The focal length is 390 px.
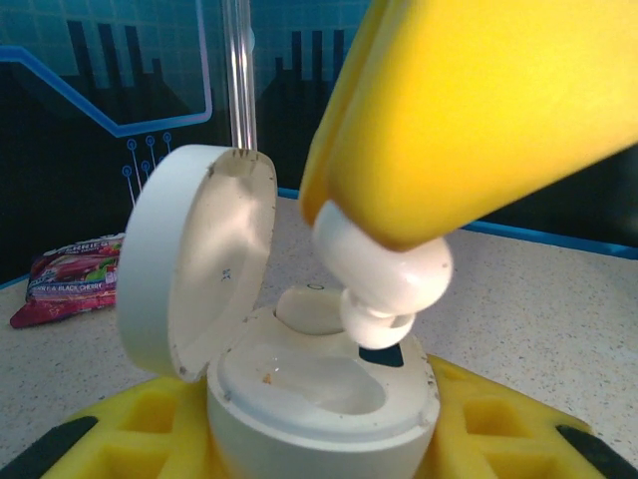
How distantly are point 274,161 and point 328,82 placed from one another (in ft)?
0.68

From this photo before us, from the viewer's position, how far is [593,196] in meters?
0.59

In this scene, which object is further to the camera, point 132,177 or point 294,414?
point 132,177

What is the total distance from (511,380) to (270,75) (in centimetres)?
68.0

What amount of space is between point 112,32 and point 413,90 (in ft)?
2.18

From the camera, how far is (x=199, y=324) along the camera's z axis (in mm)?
62

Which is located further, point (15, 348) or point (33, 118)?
point (33, 118)

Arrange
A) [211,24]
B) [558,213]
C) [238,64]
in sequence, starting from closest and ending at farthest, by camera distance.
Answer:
[558,213] → [211,24] → [238,64]

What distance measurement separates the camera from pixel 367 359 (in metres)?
0.07

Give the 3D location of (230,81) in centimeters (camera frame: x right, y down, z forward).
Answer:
(-17.7, -31.6, 77.6)

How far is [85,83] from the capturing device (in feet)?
1.76

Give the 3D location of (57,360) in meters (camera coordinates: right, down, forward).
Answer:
(-0.236, 0.110, 0.346)

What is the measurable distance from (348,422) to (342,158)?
34mm

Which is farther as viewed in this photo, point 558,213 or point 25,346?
point 558,213

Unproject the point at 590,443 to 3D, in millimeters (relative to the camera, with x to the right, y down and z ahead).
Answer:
(40, 30, 57)

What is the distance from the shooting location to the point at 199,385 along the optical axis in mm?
69

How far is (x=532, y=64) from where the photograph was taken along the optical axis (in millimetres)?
39

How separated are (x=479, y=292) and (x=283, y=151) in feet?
1.70

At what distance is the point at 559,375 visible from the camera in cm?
33.2

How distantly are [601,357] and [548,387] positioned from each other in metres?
0.08

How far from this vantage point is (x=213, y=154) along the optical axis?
0.196 ft

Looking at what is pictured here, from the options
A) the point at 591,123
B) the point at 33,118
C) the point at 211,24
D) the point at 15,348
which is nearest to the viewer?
the point at 591,123

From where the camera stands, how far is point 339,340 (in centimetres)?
6.9
